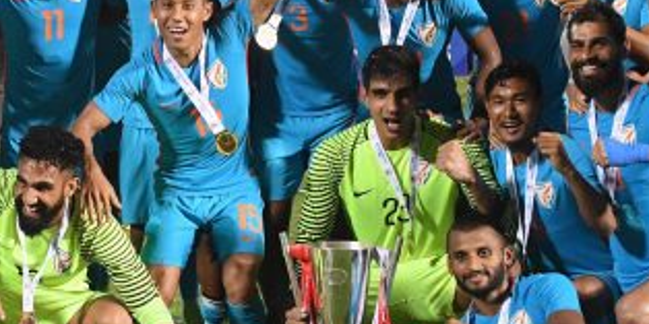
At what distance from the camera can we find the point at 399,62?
616 cm

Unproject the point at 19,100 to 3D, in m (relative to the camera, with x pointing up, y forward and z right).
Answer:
(0.26, 6.60, -1.29)

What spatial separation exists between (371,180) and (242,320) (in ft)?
2.56

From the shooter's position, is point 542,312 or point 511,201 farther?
point 511,201

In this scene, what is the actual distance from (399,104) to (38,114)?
1.54 meters

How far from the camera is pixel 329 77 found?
6.83 meters

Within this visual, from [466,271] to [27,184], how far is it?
154 centimetres

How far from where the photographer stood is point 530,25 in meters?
6.88

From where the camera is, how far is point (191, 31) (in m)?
6.08

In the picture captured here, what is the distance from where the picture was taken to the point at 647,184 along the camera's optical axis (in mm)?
5818

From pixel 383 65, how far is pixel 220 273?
1051 mm

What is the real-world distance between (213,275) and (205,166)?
466mm

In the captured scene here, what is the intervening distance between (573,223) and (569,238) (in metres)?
0.06

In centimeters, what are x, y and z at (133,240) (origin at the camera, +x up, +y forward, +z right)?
(-33, 659, -80)

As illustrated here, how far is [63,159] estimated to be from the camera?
216 inches

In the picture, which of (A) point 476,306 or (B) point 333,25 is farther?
(B) point 333,25

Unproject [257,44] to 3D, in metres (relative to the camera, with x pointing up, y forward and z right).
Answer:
(0.50, 6.66, -0.28)

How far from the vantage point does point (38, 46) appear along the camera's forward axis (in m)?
6.52

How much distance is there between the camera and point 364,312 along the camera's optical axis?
5772 mm

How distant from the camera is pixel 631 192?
5.84 meters

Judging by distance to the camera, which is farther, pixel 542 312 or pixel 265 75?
pixel 265 75
